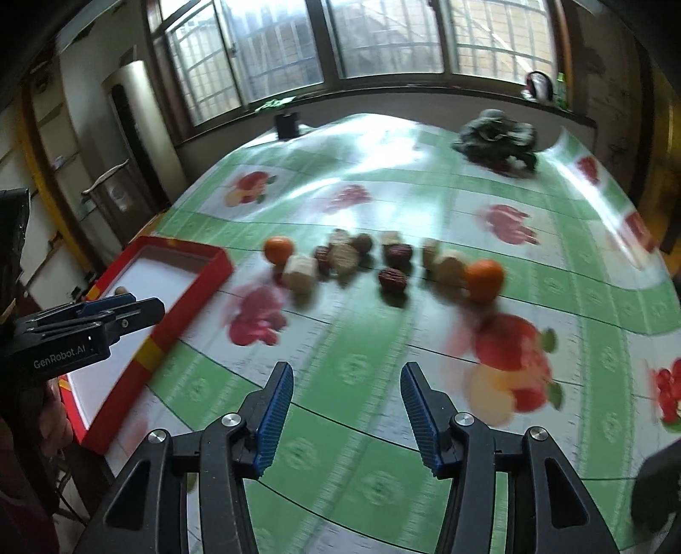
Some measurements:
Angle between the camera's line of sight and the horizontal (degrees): 42
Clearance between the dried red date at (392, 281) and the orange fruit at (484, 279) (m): 0.047
